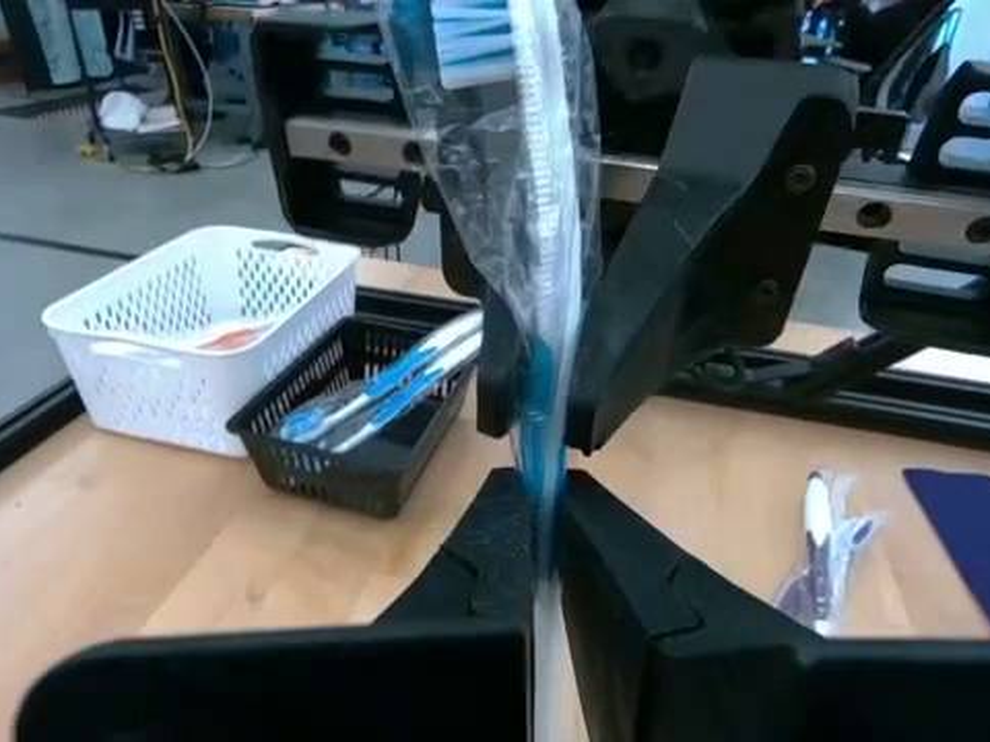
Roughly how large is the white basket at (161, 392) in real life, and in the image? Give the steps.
True size ≈ 15.5 cm
Edge pixels: (50, 306), (299, 352)
Apparent size = √((299 − 50)² + (352 − 306)²) = 253 px
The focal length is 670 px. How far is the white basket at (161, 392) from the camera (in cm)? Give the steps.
Distance = focal length × true size ÷ apparent size = 670 × 15.5 ÷ 253 = 41.0 cm
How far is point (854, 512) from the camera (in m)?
0.413
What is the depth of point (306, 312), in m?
0.447
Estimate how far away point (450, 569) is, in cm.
7.2
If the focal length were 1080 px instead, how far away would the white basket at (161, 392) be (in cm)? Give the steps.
Distance = focal length × true size ÷ apparent size = 1080 × 15.5 ÷ 253 = 66.2 cm
